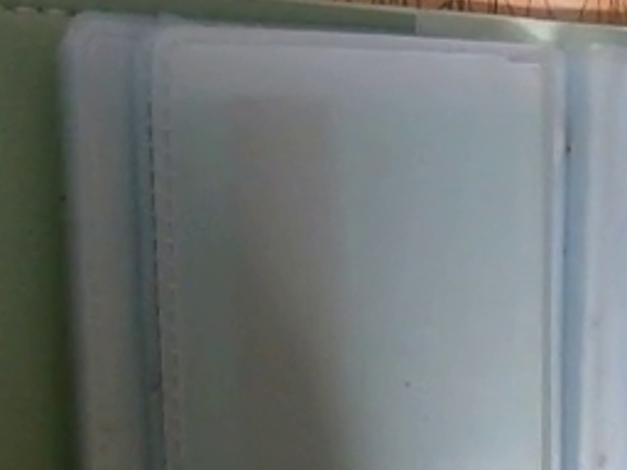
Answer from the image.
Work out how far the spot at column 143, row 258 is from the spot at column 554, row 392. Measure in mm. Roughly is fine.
64 mm
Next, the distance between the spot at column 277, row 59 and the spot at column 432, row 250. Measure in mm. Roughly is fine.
30 mm
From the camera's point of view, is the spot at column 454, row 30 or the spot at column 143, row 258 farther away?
The spot at column 454, row 30
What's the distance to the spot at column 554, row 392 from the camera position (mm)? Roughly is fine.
128 mm
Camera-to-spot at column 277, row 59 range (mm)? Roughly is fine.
100 mm
